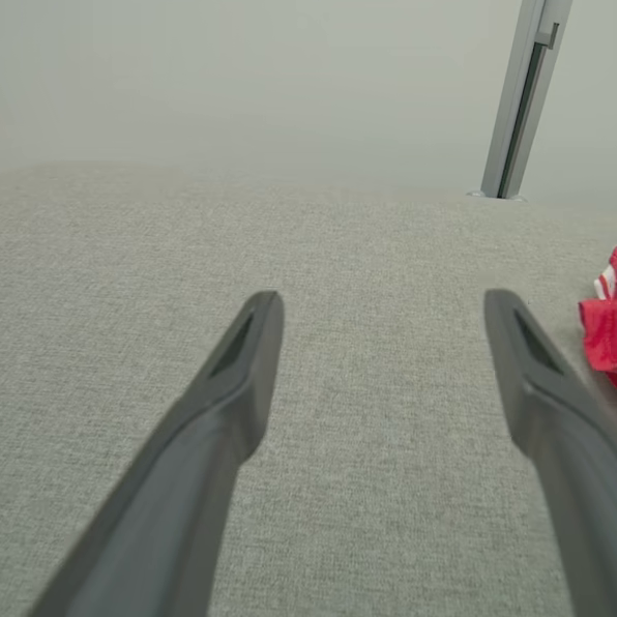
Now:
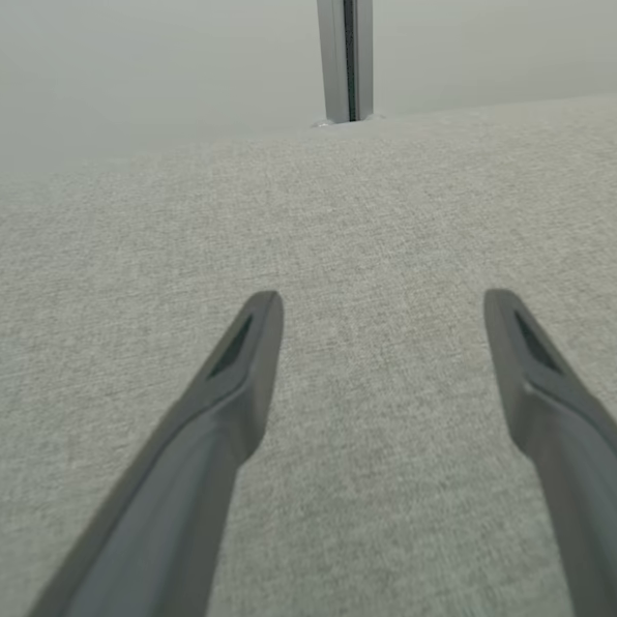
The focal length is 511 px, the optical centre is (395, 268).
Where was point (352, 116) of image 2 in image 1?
[500, 194]
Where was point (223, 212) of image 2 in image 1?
[436, 233]
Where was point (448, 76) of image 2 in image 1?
[586, 181]
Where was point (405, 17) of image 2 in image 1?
[563, 130]
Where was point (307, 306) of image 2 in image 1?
[482, 288]
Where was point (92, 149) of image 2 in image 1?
[308, 172]
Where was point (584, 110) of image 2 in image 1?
out of view
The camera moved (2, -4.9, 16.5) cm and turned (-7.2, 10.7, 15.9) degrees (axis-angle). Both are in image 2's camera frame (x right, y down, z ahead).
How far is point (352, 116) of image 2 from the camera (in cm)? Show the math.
Same point in image 1: (500, 194)
Lens distortion: small
Corrected for the turn = (500, 194) rotated by (7.2, -10.7, -15.9) degrees = (372, 116)
Parallax in x = 372 - 352 = 20 px
Pixels from centre = 372 - 395 = -23 px
Depth = (focal length · move right - pixels from centre · move ahead) / parallax = (511 · 2 - (-23) · 16.5) / 20 = (1022 - (-379.5)) / 20 = 1401.5 / 20 = 70.1 cm
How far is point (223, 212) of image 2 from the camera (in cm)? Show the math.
Same point in image 1: (436, 233)
Lens distortion: small
Corrected for the turn = (436, 233) rotated by (7.2, -10.7, -15.9) degrees = (321, 171)
Parallax in x = 321 - 223 = 98 px
Pixels from centre = 321 - 395 = -74 px
Depth = (focal length · move right - pixels from centre · move ahead) / parallax = (511 · 2 - (-74) · 16.5) / 98 = (1022 - (-1221)) / 98 = 2243 / 98 = 22.9 cm
